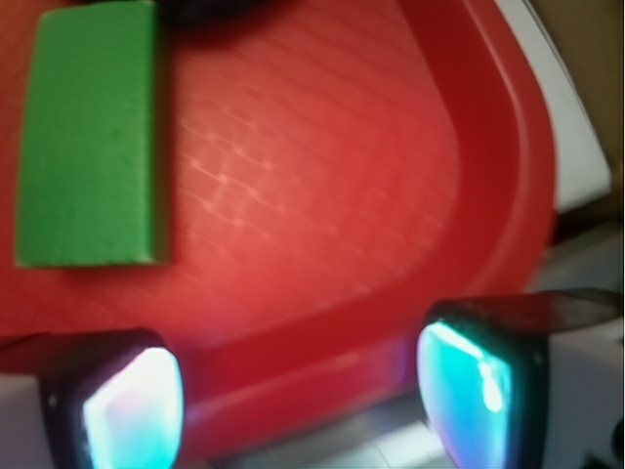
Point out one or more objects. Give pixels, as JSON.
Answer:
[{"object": "green block", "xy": [88, 136]}]

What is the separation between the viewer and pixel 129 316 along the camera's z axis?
0.10 m
